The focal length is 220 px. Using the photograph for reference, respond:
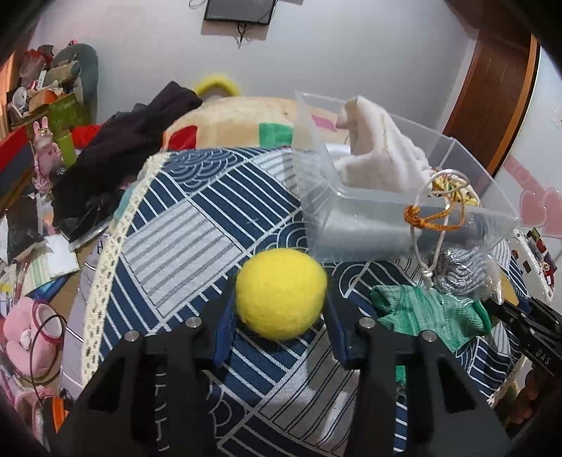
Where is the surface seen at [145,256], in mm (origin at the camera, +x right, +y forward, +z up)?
(-97, 130, -20)

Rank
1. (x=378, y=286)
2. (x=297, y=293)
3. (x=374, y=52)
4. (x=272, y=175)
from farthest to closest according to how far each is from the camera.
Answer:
(x=374, y=52)
(x=272, y=175)
(x=378, y=286)
(x=297, y=293)

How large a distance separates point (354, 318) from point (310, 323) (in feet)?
0.087

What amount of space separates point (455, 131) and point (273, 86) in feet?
5.792

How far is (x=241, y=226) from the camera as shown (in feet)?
0.524

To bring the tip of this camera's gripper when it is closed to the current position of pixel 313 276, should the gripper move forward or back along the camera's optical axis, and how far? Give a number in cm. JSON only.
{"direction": "back", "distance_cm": 2.9}

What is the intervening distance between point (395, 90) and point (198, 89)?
1520 mm

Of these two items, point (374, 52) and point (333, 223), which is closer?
point (333, 223)

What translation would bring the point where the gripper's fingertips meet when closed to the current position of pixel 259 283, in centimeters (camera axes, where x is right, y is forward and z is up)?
(-1.0, -3.3, 0.9)

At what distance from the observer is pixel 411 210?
9.9cm

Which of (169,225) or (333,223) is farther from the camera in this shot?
(169,225)

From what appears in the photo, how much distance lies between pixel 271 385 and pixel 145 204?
165 millimetres

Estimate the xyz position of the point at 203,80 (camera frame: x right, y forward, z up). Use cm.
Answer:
(-50.4, 109.3, 94.9)

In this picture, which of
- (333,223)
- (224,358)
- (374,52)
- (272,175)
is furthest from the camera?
(374,52)

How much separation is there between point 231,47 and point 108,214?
1223 mm

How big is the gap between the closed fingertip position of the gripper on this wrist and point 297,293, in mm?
37

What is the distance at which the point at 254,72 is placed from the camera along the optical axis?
1137 mm

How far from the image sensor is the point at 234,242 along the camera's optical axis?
15.1 centimetres

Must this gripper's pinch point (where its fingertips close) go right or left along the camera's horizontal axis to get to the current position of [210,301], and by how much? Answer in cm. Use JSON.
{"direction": "left", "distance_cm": 3.2}

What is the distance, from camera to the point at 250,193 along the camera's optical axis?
182 mm

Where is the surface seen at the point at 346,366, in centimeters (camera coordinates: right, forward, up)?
(2.3, 6.4, -5.0)

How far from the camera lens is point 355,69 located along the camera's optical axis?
3.930 feet

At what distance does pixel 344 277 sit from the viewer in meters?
0.148

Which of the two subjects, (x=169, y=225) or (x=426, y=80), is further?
(x=426, y=80)

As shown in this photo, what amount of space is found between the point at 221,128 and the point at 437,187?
0.446 meters

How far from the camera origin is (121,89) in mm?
925

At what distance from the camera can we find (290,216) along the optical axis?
6.85 inches
